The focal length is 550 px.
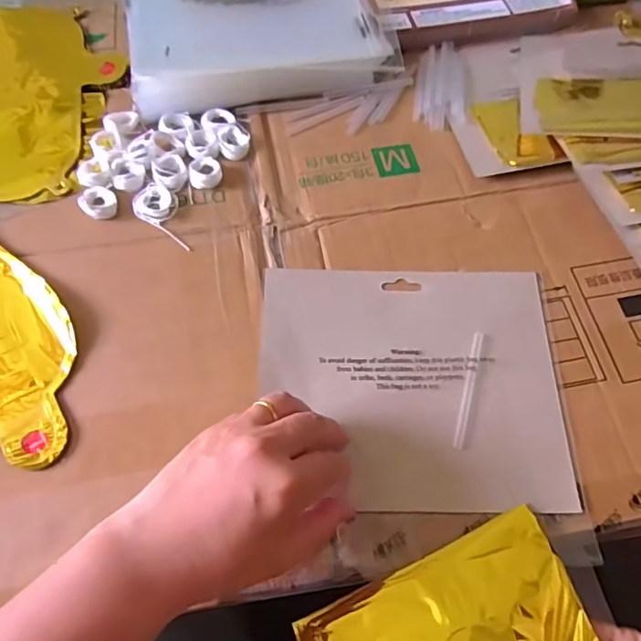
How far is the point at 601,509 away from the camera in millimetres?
327

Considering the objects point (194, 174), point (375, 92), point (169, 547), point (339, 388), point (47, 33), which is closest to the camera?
point (169, 547)

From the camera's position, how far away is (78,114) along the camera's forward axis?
48.5 cm

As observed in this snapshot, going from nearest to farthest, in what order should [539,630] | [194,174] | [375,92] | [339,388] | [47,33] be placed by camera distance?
[539,630] < [339,388] < [194,174] < [375,92] < [47,33]

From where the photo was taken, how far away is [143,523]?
9.97 inches

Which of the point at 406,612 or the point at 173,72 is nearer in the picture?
the point at 406,612

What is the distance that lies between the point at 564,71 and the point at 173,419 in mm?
442

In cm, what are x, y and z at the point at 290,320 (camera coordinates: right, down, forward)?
(-2.0, 0.0, 38.2)

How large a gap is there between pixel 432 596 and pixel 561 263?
24.7 centimetres

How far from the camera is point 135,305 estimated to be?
15.20 inches

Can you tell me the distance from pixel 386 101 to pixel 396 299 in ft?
0.658

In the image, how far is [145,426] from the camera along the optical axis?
350mm

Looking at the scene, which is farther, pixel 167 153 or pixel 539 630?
pixel 167 153

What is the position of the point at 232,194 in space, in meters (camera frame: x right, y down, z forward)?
(-0.070, -0.100, 0.439)

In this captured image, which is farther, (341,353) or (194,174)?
(194,174)

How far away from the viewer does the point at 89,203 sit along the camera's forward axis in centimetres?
42.4

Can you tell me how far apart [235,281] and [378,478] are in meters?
0.168

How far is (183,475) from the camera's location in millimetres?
269

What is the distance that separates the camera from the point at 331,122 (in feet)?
1.556

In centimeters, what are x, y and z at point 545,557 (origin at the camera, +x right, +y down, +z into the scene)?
(12.3, 12.9, 30.2)

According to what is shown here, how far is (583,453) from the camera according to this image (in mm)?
342

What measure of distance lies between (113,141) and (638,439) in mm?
445

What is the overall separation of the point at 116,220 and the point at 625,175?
1.252 ft
